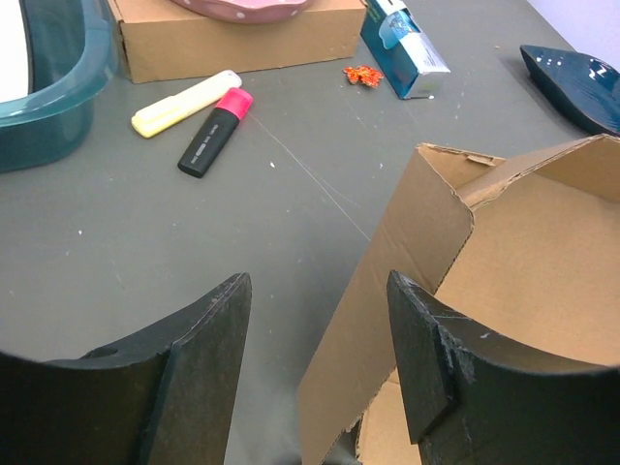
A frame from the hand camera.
how far the surface at column 507, row 253 from the surface at column 135, row 145
A: 31 cm
B: 48 cm
A
Tell me the distance from the viewpoint to the surface at column 34, row 347.
A: 53 cm
B: 117 cm
C: 11 cm
D: 24 cm
D
How far is the surface at column 218, row 227 from the surface at column 487, row 401?
A: 8 cm
B: 15 cm
C: 28 cm
C
what is distance between the surface at column 125, row 310 and the surface at column 34, row 347
A: 4 cm
B: 6 cm
B
Please report how much more distance separates the camera from the surface at column 135, row 145 than from the surface at column 125, row 310.
A: 3 cm
B: 7 cm
B
